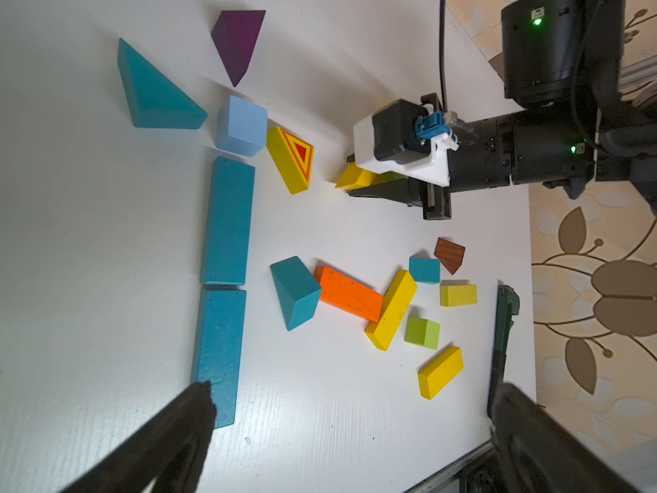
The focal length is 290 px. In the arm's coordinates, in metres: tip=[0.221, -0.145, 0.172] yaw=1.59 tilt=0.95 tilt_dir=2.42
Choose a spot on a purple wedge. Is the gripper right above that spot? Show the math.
Purple wedge: pixel (237, 42)
Where the gripper would land: (209, 341)
Offset right in the picture ~ -0.003 m
Offset up in the picture ~ 0.207 m
Picture right, in the arm's axes = (cos(yaw), sin(yaw)) = (cos(1.59), sin(1.59)) = (-0.019, 1.000)
Picture up, in the arm's axes = (-sin(yaw), cos(yaw)) = (-1.000, -0.019)
Move = offset right * picture right + offset up * picture up = -0.003 * (-0.019, 1.000) + 0.207 * (-1.000, -0.019) = (-0.207, -0.007) m
Target = tip + move = (0.221, -0.145) + (-0.207, -0.007) = (0.014, -0.152) m
Distance to move = sqrt((-0.207)**2 + (-0.007)**2) = 0.207 m
Lined up (within 0.02 m)? 0.207 >= 0.02, so no
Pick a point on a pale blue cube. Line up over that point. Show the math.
Pale blue cube: pixel (241, 123)
Where the gripper would land: (209, 341)
Offset right in the picture ~ 0.004 m
Offset up in the picture ~ 0.147 m
Picture right, in the arm's axes = (cos(yaw), sin(yaw)) = (cos(1.59), sin(1.59)) = (-0.019, 1.000)
Picture up, in the arm's axes = (-sin(yaw), cos(yaw)) = (-1.000, -0.019)
Move = offset right * picture right + offset up * picture up = 0.004 * (-0.019, 1.000) + 0.147 * (-1.000, -0.019) = (-0.147, 0.001) m
Target = tip + move = (0.221, -0.145) + (-0.147, 0.001) = (0.074, -0.144) m
Distance to move = sqrt((-0.147)**2 + 0.001**2) = 0.147 m
Lined up before the move (within 0.02 m)? 0.147 >= 0.02, so no
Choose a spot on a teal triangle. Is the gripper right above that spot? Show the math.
Teal triangle: pixel (152, 95)
Where the gripper would land: (209, 341)
Offset right in the picture ~ -0.050 m
Offset up in the picture ~ 0.145 m
Picture right, in the arm's axes = (cos(yaw), sin(yaw)) = (cos(1.59), sin(1.59)) = (-0.019, 1.000)
Picture up, in the arm's axes = (-sin(yaw), cos(yaw)) = (-1.000, -0.019)
Move = offset right * picture right + offset up * picture up = -0.050 * (-0.019, 1.000) + 0.145 * (-1.000, -0.019) = (-0.144, -0.053) m
Target = tip + move = (0.221, -0.145) + (-0.144, -0.053) = (0.077, -0.198) m
Distance to move = sqrt((-0.144)**2 + (-0.053)**2) = 0.153 m
Lined up (within 0.02 m)? 0.153 >= 0.02, so no
